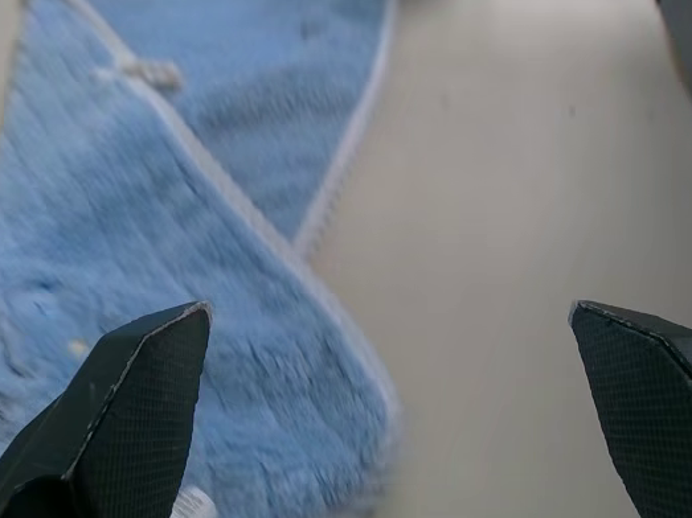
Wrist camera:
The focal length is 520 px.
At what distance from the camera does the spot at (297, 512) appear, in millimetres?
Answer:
The spot at (297, 512) sits about 127 millimetres away.
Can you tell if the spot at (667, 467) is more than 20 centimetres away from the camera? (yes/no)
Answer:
no
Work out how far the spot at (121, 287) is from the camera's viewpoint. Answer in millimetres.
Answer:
The camera is 161 millimetres from the spot at (121, 287).
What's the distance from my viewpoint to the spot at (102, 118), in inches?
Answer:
It's 8.7 inches away.
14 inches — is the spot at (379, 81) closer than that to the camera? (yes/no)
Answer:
yes
